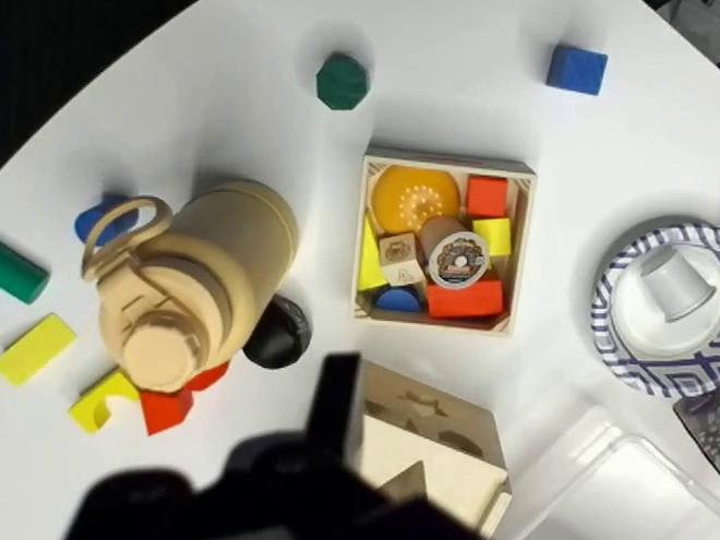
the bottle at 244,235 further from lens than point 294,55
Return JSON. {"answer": false}
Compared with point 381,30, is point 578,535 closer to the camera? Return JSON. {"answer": false}
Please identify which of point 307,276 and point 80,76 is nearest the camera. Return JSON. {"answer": "point 307,276"}
